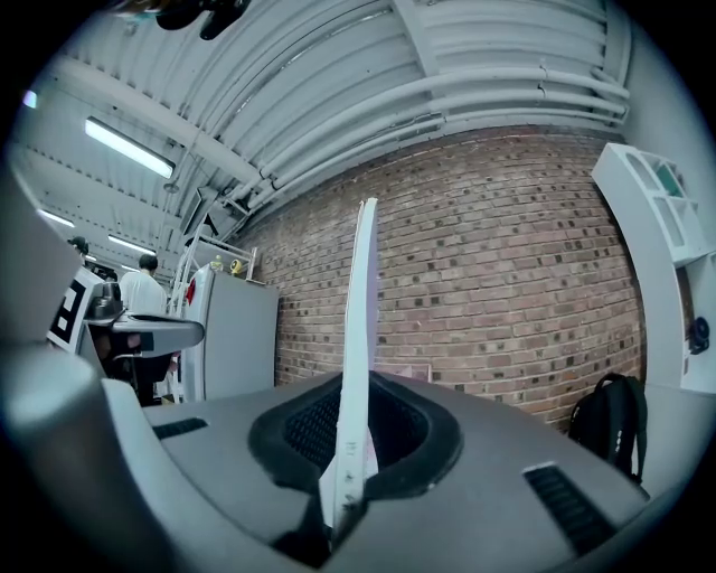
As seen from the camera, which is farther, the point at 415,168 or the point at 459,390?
the point at 415,168

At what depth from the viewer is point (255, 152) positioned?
53.28 inches

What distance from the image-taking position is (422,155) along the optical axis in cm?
100.9

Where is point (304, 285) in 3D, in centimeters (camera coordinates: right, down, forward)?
(-40.5, -0.3, 120.2)

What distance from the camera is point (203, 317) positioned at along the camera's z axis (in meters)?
0.71

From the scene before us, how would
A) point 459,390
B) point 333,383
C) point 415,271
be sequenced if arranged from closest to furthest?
point 333,383, point 459,390, point 415,271

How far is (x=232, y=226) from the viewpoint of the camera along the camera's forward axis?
6.390 ft

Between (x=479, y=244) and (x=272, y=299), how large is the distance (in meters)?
1.34

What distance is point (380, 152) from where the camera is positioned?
1.20m

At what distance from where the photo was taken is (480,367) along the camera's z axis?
0.61 meters

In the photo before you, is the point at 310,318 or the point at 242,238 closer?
the point at 310,318

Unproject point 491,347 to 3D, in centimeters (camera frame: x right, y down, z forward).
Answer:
(57.1, 26.6, 60.9)

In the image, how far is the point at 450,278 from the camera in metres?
0.76

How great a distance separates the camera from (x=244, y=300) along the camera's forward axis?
95.4 centimetres

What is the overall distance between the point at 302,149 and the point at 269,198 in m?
0.68

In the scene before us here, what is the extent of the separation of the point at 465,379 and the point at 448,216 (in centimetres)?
82.3

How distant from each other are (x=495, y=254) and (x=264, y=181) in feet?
6.24

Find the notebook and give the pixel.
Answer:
(360, 325)
